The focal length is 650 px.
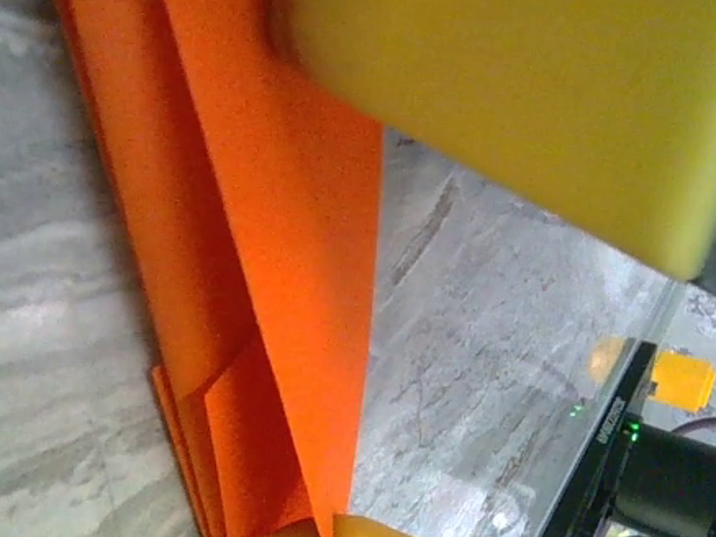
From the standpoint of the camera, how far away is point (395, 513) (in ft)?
0.437

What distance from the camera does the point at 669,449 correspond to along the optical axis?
365mm

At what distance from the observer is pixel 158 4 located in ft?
0.167

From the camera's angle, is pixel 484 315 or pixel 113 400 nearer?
pixel 113 400

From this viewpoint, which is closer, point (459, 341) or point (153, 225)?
point (153, 225)

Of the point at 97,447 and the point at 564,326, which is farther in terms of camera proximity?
the point at 564,326

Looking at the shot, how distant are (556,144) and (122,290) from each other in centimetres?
4.0

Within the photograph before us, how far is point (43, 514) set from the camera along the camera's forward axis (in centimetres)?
5.7

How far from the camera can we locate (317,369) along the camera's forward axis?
0.082 m

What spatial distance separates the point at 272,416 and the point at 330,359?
11mm

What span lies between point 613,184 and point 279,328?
0.126ft

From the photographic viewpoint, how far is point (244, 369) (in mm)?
72

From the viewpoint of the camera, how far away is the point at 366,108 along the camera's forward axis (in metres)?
0.056

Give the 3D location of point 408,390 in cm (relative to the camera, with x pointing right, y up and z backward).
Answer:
(1.0, -2.4, -12.3)

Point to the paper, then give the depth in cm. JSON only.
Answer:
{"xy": [262, 280], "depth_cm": 6.8}

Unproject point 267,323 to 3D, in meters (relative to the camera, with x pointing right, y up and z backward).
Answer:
(-0.010, -0.006, -0.071)

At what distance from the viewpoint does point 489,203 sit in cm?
13.6
